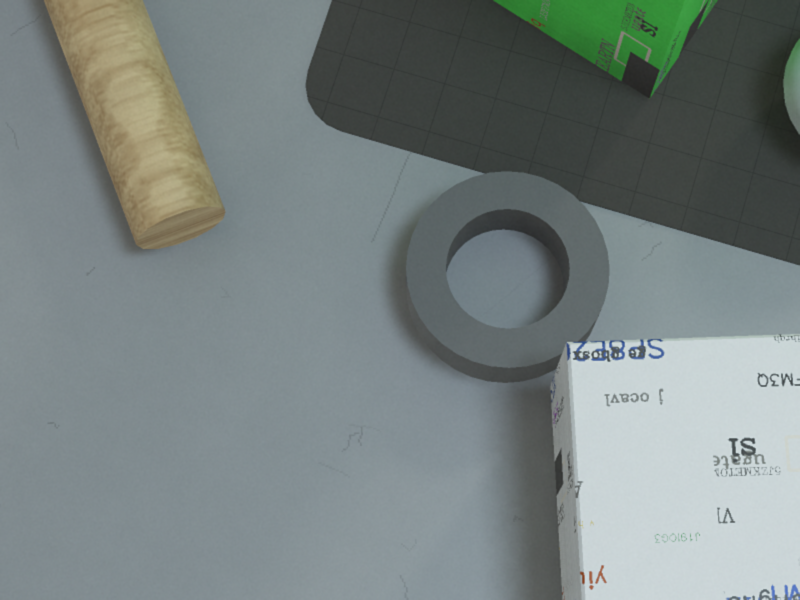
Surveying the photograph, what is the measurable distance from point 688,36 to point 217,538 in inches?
7.26

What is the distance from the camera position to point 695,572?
16.67 inches

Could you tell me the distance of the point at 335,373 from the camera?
0.490 metres

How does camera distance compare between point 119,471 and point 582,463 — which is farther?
point 119,471

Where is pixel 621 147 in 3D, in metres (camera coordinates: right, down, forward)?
(0.060, -0.042, 0.504)

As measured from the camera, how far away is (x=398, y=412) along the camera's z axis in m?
0.487

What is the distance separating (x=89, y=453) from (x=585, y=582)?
141 mm

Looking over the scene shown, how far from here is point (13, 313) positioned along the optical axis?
0.494 m

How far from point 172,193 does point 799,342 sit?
162mm

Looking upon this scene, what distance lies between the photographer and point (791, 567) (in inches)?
16.67

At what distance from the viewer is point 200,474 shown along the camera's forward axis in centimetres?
48.3

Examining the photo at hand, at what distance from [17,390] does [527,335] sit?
13.6 centimetres

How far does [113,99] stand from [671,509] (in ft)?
0.589

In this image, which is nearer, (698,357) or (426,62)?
(698,357)

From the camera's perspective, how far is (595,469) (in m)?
0.429

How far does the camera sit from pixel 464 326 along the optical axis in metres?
0.473

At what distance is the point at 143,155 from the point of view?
0.478 m

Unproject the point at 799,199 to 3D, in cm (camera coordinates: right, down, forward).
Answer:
(10.8, -2.7, 50.0)

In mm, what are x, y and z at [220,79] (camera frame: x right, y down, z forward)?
(-50, -61, 510)

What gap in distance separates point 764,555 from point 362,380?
120mm
